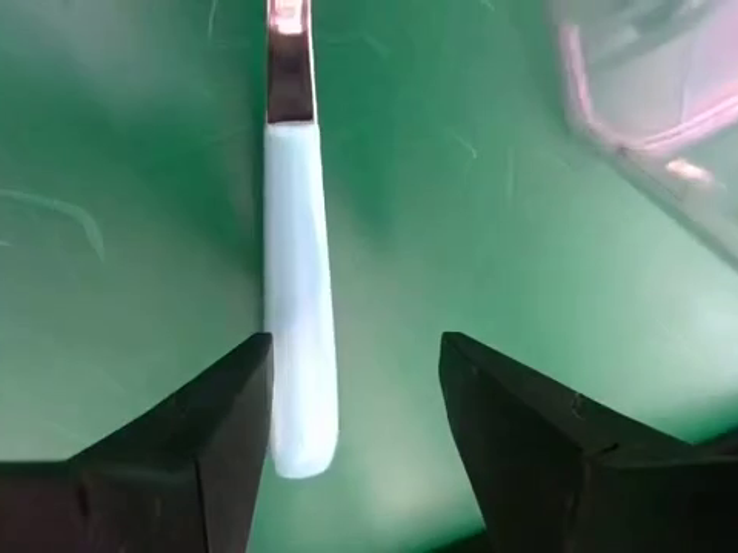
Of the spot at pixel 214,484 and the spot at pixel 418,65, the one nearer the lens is the spot at pixel 214,484.
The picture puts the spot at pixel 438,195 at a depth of 124 millimetres.
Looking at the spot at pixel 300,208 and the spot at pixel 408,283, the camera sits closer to the spot at pixel 300,208.
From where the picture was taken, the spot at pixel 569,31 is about 110 millimetres away.
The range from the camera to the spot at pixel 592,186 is 135 millimetres.
